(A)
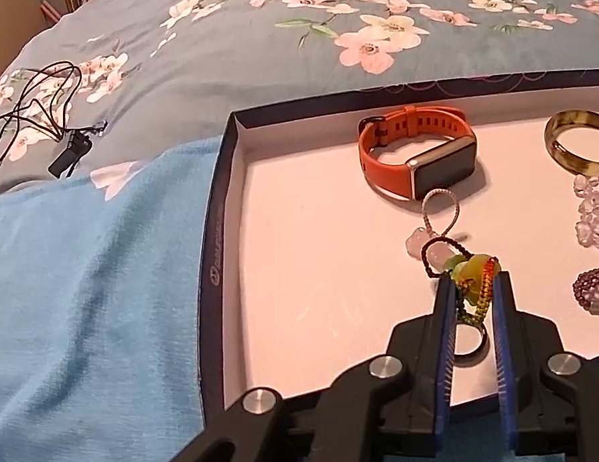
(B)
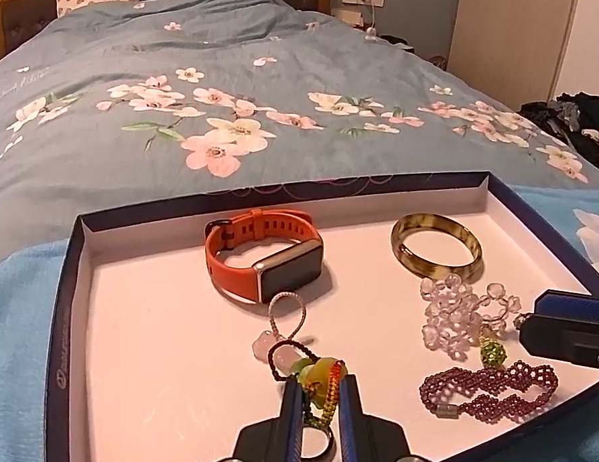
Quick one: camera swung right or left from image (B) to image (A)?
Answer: left
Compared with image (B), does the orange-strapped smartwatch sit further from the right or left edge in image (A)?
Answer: left
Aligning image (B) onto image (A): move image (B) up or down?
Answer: up
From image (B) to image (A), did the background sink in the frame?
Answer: no
